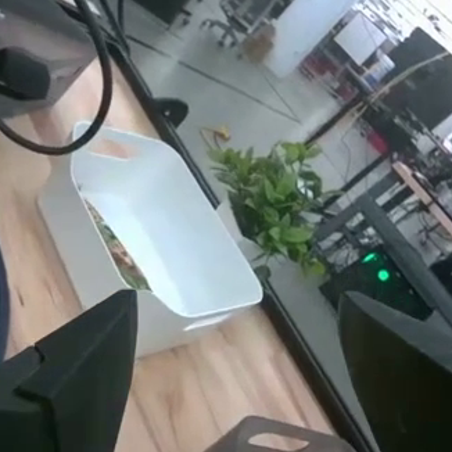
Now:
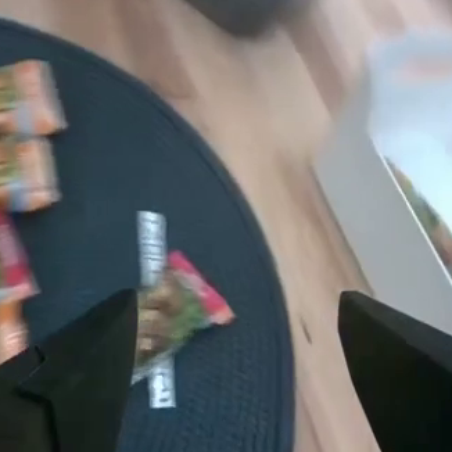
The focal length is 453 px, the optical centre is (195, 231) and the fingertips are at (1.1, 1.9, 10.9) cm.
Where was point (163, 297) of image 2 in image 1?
out of view
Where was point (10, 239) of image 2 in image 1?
out of view
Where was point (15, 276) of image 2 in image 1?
out of view
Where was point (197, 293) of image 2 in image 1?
out of view
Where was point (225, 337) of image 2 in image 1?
out of view
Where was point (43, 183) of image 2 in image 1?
out of view
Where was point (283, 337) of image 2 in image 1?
[2, 298]
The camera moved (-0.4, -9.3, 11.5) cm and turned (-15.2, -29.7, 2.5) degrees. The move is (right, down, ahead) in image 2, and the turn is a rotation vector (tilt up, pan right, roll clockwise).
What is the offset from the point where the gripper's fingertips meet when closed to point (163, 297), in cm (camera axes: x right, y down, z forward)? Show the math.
Same point in image 1: out of view, so can't triangulate
Depth ≈ 19.8 cm
Right of the camera = (x − centre x) × depth ÷ focal length = (163 − 195) × 19.8 ÷ 453 = -1.4 cm
Down from the camera = (y − centre y) × depth ÷ focal length = (297 − 231) × 19.8 ÷ 453 = 2.9 cm
From the fingertips = (right, down, depth) − fingertips = (-1.4, 2.9, 19.8) − (1.1, 1.9, 10.9) = (-2.5, 1.0, 8.9) cm
Between the fingers? no
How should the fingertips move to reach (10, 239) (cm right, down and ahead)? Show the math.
Same point in image 1: out of view, so can't triangulate
Depth ≈ 19.5 cm
Right of the camera = (x − centre x) × depth ÷ focal length = (10 − 195) × 19.5 ÷ 453 = -8.0 cm
Down from the camera = (y − centre y) × depth ÷ focal length = (239 − 231) × 19.5 ÷ 453 = 0.3 cm
From the fingertips = (right, down, depth) − fingertips = (-8.0, 0.3, 19.5) − (1.1, 1.9, 10.9) = (-9.1, -1.6, 8.6) cm
Between the fingers? no
